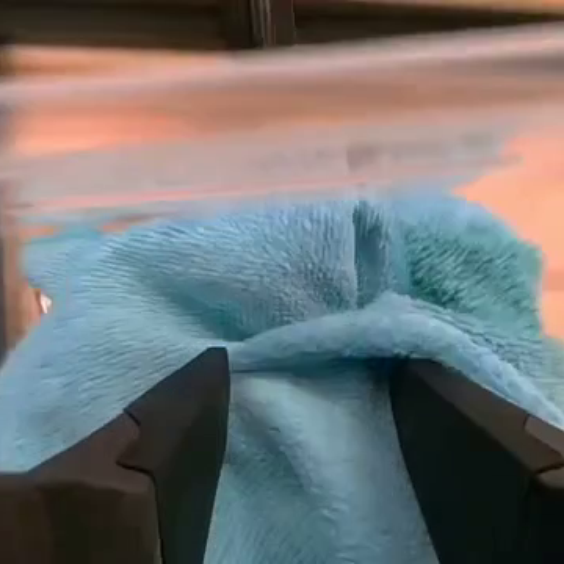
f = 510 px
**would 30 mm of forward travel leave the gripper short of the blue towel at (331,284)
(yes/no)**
no

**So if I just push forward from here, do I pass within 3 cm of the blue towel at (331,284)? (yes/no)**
yes

